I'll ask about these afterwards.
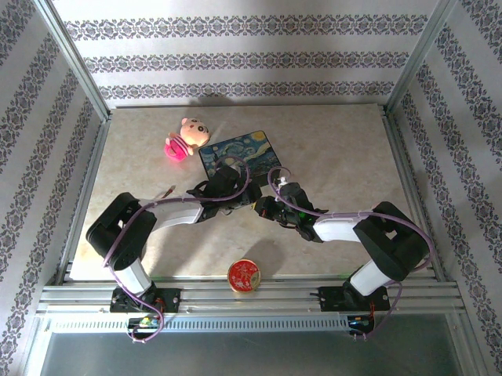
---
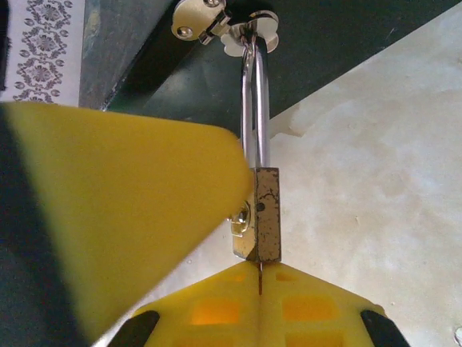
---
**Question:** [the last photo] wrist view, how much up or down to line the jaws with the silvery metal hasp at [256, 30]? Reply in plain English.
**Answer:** 6.5 cm up in the tool frame.

